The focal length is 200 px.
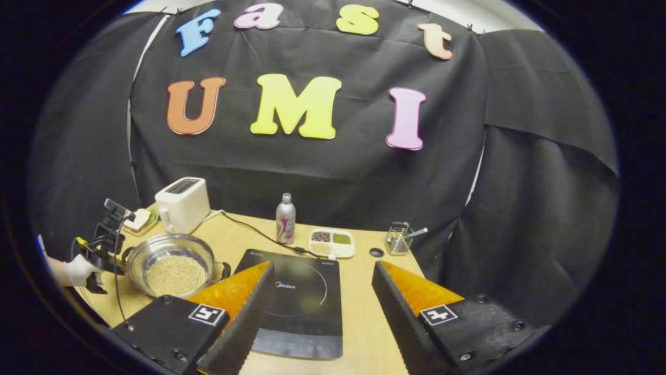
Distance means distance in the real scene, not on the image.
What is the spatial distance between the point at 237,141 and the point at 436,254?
1.242m

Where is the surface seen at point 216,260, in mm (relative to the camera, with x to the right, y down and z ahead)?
(-360, 261, 506)

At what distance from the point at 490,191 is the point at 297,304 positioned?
3.065 ft

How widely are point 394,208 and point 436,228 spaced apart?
286 mm

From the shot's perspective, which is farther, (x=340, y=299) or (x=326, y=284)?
(x=326, y=284)

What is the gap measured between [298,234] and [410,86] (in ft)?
2.827

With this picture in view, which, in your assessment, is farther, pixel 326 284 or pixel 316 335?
pixel 326 284

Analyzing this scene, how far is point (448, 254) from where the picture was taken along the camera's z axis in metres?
0.911

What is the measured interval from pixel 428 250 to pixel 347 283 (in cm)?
69.8

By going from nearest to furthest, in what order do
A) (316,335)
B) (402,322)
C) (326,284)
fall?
(402,322) → (316,335) → (326,284)

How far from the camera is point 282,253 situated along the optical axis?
2.021ft

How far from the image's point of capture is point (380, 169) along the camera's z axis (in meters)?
0.849

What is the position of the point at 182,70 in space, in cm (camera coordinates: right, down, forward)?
(-76.3, -70.0, 61.7)

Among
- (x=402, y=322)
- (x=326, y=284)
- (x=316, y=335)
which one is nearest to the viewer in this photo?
(x=402, y=322)

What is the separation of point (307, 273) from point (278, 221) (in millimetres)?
230

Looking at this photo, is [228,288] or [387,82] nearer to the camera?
[228,288]

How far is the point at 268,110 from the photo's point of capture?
77.0cm

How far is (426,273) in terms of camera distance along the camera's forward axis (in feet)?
3.343

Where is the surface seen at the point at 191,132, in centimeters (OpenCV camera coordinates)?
(-66.9, -30.1, 73.8)

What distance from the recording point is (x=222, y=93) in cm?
70.7

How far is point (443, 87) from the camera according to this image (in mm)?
720

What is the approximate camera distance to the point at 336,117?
790 mm

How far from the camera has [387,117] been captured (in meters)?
0.788
